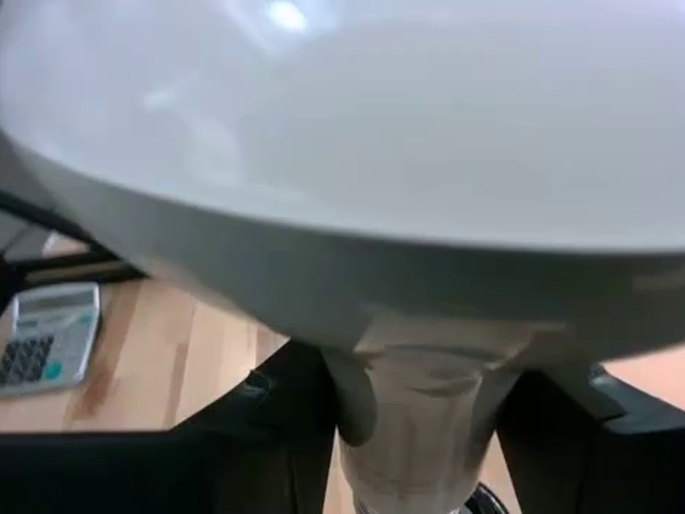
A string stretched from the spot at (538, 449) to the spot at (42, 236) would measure 933 mm.
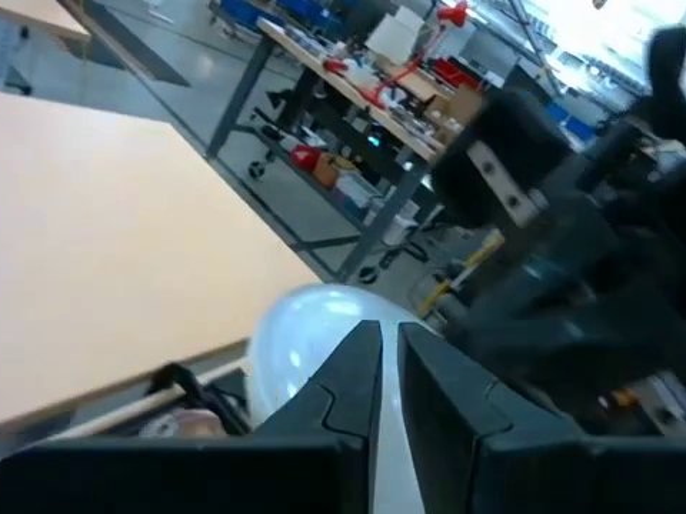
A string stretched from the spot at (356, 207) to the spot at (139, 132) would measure 1500 mm.
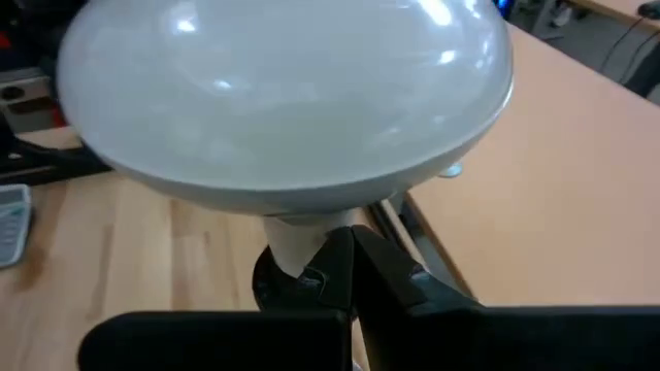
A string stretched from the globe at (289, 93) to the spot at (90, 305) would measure 541 mm.
